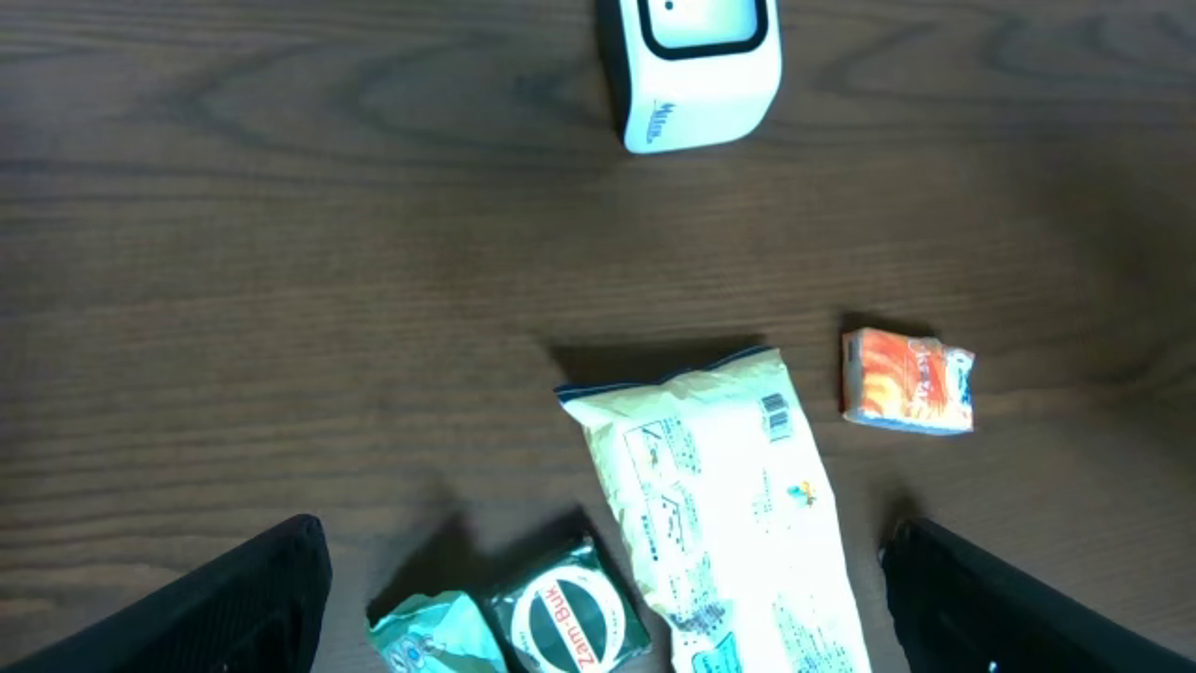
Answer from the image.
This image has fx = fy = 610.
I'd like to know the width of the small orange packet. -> 0.071m
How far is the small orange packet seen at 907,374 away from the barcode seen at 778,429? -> 0.091m
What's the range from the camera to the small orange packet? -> 0.341m
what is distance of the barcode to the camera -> 0.311m
